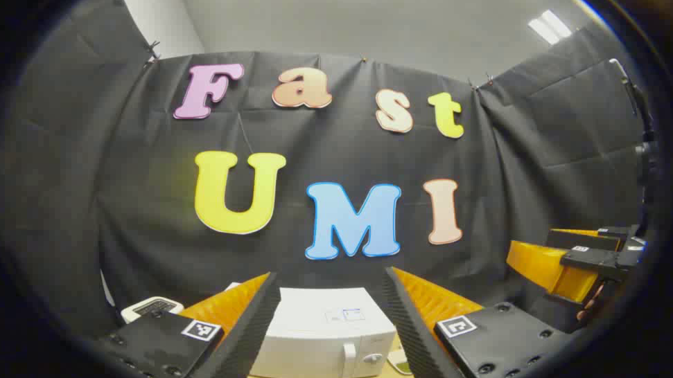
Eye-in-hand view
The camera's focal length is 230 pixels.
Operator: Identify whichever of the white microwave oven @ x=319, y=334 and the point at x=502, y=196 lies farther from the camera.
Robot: point at x=502, y=196
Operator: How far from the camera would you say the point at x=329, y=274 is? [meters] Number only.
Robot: 0.736
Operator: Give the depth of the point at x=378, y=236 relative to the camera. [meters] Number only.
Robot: 0.796
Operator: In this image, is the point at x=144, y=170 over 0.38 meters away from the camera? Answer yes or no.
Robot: yes
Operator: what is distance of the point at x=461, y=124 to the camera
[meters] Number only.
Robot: 0.987
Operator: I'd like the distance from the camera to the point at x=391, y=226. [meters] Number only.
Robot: 0.810
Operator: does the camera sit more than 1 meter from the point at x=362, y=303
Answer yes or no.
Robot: no
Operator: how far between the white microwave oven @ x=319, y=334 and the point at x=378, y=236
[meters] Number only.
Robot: 0.493
